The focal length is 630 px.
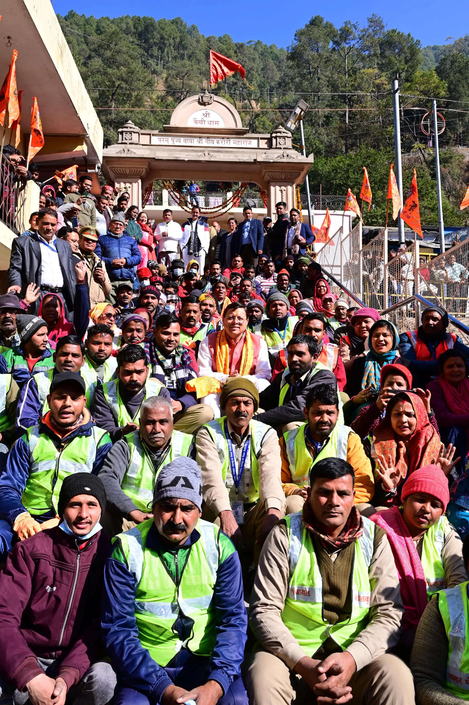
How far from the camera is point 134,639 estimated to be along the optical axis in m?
2.96

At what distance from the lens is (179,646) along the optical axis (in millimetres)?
3039

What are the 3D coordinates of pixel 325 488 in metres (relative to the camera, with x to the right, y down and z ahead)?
(0.46, 0.69, 3.21)

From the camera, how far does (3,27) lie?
9148mm

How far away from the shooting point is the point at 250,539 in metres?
4.05

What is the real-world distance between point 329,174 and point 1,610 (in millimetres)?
45747

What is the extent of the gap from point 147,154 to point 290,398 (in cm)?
1216

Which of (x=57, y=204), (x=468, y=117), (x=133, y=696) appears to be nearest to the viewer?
(x=133, y=696)

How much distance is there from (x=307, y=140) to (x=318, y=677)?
56.2 metres

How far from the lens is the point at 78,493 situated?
3.19 meters

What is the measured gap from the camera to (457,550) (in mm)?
3410

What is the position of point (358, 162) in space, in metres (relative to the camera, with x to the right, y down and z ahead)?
(8.72, -13.33, 44.34)

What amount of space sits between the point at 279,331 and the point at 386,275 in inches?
197

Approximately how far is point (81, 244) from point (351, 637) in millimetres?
6290

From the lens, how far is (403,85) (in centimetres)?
5216

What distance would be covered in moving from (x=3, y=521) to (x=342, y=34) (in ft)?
249

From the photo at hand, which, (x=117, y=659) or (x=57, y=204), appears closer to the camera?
(x=117, y=659)

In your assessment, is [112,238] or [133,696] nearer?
[133,696]

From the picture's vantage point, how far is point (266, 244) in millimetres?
13648

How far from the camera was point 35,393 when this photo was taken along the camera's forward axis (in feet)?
15.3

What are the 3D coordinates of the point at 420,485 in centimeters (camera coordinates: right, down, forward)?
(100, 72, 340)

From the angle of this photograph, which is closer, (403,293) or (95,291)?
(95,291)

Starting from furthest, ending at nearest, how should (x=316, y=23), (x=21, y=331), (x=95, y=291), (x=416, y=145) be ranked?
(x=316, y=23) > (x=416, y=145) > (x=95, y=291) > (x=21, y=331)
